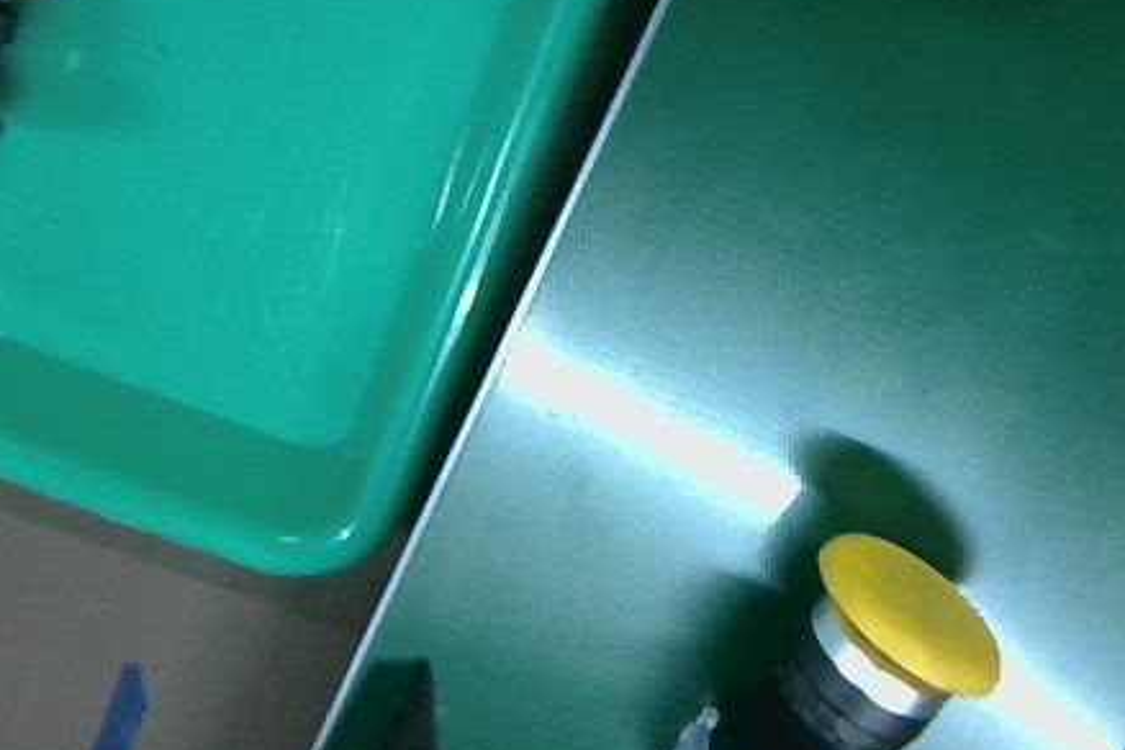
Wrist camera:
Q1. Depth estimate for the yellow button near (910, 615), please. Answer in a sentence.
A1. The distance from the camera to the yellow button near (910, 615) is 212 mm.

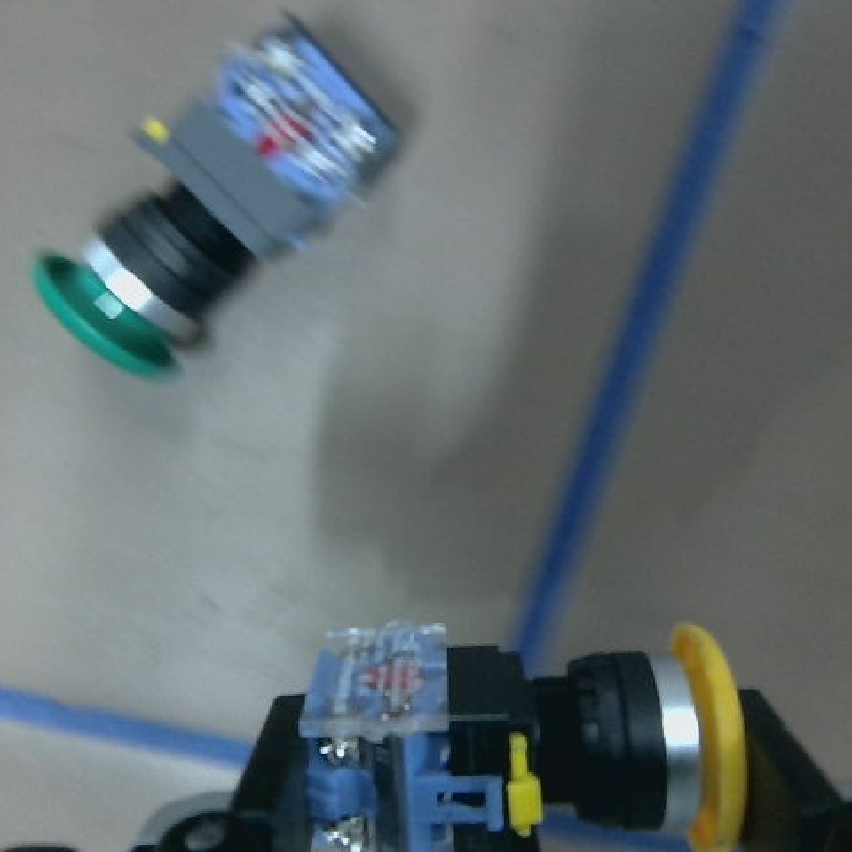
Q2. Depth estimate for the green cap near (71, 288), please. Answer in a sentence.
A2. The distance from the camera to the green cap near (71, 288) is 176 mm.

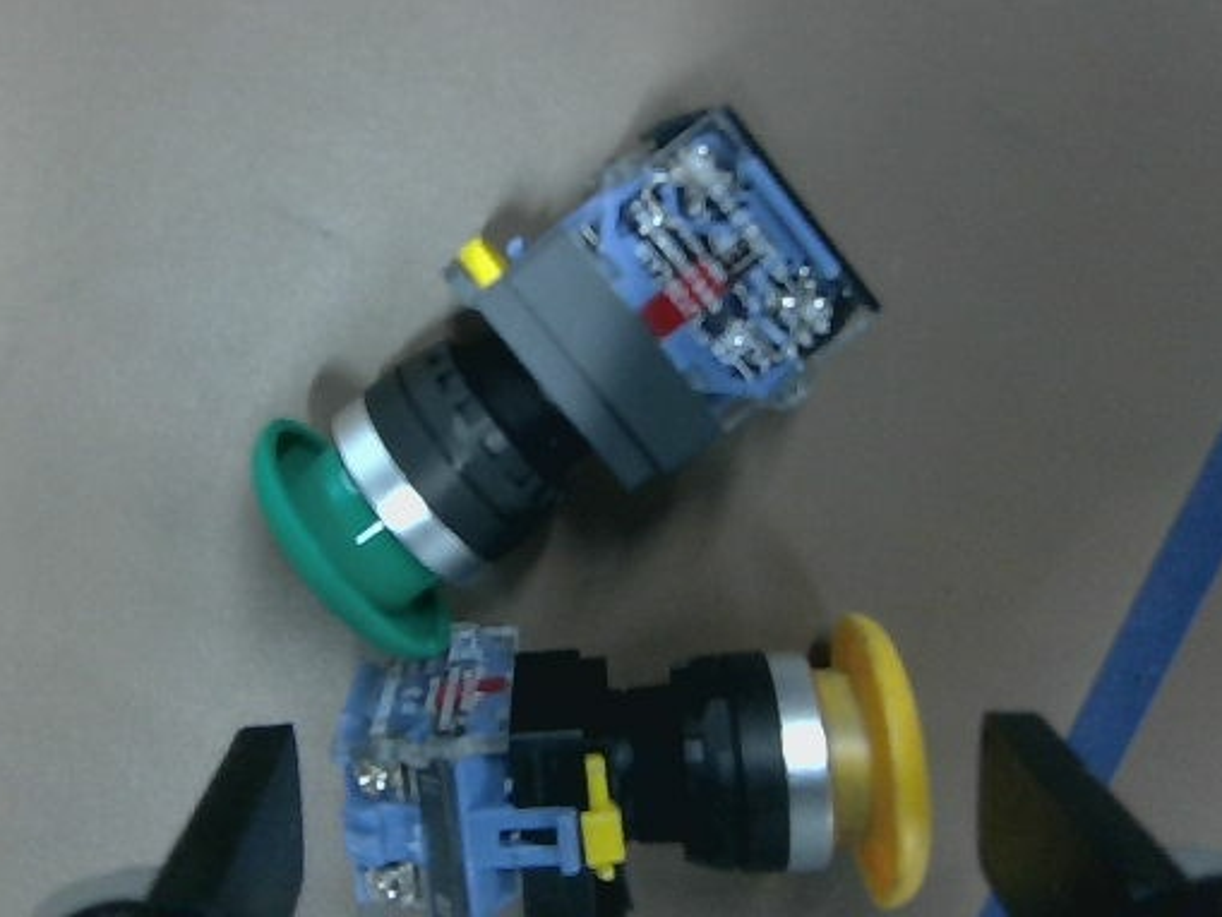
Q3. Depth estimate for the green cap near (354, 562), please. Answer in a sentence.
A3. The distance from the camera to the green cap near (354, 562) is 145 mm.

